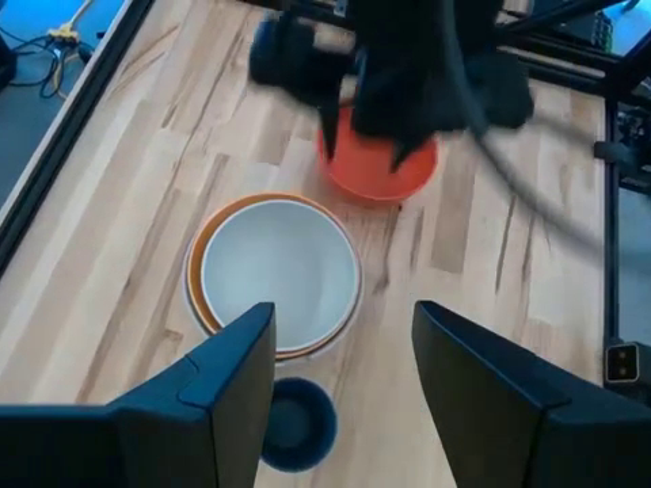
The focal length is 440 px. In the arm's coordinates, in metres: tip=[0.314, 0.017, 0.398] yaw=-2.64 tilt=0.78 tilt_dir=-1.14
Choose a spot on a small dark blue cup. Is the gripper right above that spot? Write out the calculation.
Small dark blue cup: pixel (304, 422)
Where the gripper would land: (283, 414)
Gap right in the image ≈ 0.018 m
Gap up in the image ≈ -0.008 m
Image right, in the arm's axes = (cos(yaw), sin(yaw)) = (cos(-2.64), sin(-2.64)) = (-0.877, -0.481)
Image up, in the arm's axes = (-sin(yaw), cos(yaw)) = (0.481, -0.877)
Move = gap right × image right + gap up × image up = 0.018 × (-0.877, -0.481) + (-0.008) × (0.481, -0.877) = (-0.020, -0.002) m
Target = tip + move = (0.314, 0.017) + (-0.020, -0.002) = (0.294, 0.015) m
Length of the move = √((-0.020)² + (-0.002)²) = 0.02010 m
Lined up (within 0.02 m)? 0.02010 ≥ 0.02, so no
